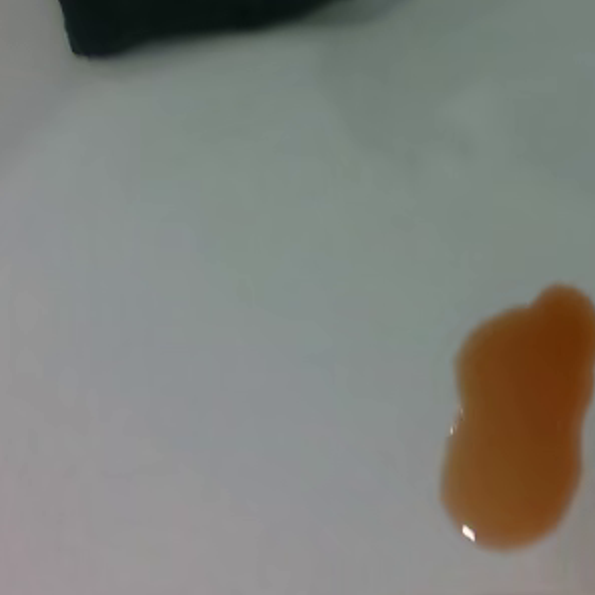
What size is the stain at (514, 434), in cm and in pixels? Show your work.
True span: about 6.8 cm
Opposite edges: (492, 548), (542, 292)
Span in pixels = sqrt((542 - 492)^2 + (548 - 292)^2) = 261 px
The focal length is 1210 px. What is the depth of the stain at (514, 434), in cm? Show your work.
Depth = focal length * true span / span in pixels = 1210 * 6.8 / 261 = 31.5 cm
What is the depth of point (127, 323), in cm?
34.4
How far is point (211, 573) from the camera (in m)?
0.312
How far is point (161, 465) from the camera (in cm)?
32.5
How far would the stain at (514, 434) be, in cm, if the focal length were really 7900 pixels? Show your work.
Depth = focal length * true span / span in pixels = 7900 * 6.8 / 261 = 205.8 cm
